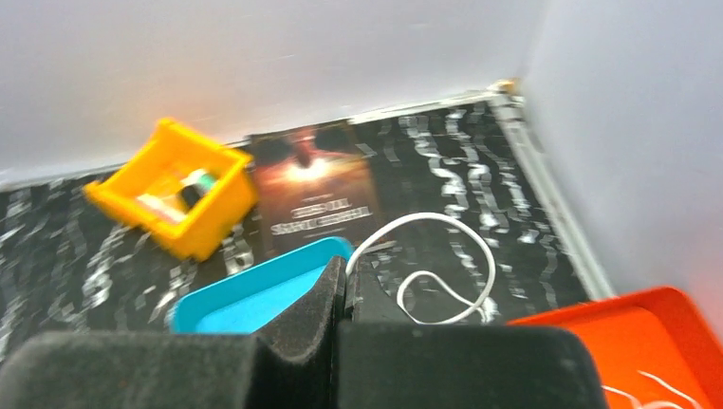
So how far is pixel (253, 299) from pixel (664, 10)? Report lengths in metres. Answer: approximately 0.471 metres
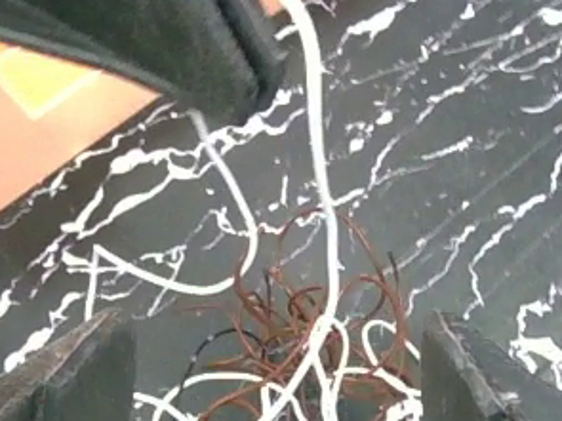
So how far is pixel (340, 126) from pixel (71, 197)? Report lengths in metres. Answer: approximately 0.156 metres
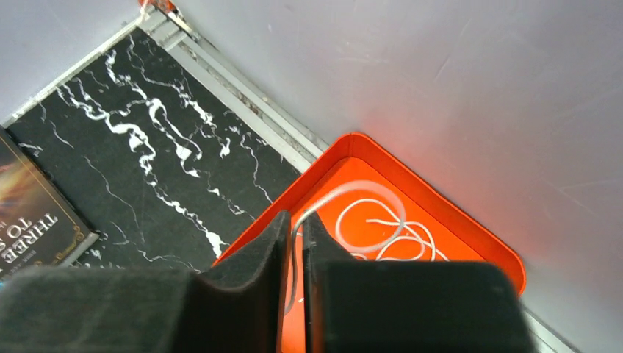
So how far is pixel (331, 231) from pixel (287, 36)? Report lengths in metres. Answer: approximately 0.177 metres
